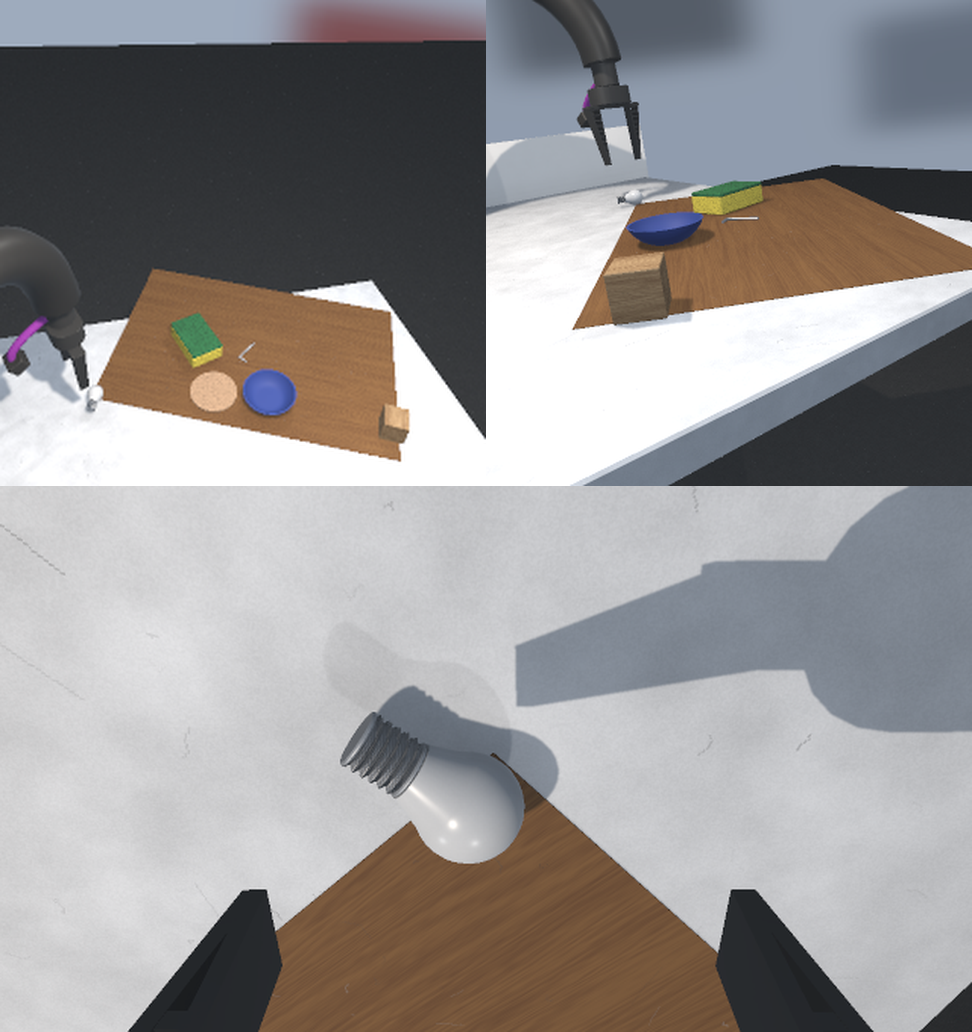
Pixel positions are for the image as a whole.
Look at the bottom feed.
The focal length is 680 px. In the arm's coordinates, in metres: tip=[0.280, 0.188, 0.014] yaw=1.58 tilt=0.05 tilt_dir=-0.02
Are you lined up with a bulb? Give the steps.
Bulb: at (441, 790)
Going straight down, the gripper lands at: (497, 694)
Offset right in the image: about -0.014 m
Offset up in the image: about -0.015 m
Image right, in the arm's axes = (cos(yaw), sin(yaw)) = (cos(1.58), sin(1.58)) = (-0.009, 1.000)
Image up, in the arm's axes = (-sin(yaw), cos(yaw)) = (-1.000, -0.009)
Move = offset right * image right + offset up * image up = -0.014 * (-0.009, 1.000) + (-0.015) * (-1.000, -0.009) = (0.015, -0.014) m
New position = tip + move = (0.280, 0.188) + (0.015, -0.014) = (0.295, 0.174) m
Distance to move = sqrt(0.015^2 + (-0.014)^2) = 0.021 m
Lined up (within 0.02 m)? 0.021 >= 0.02, so no
